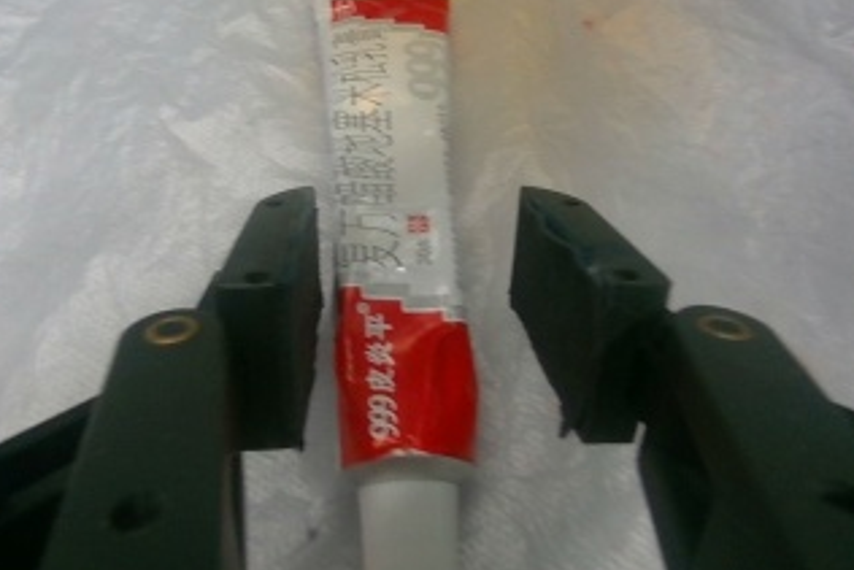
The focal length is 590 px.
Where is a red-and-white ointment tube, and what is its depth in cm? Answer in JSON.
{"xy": [404, 363], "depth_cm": 9.3}
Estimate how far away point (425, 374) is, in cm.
9.2
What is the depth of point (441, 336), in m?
0.096
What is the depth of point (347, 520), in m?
0.098
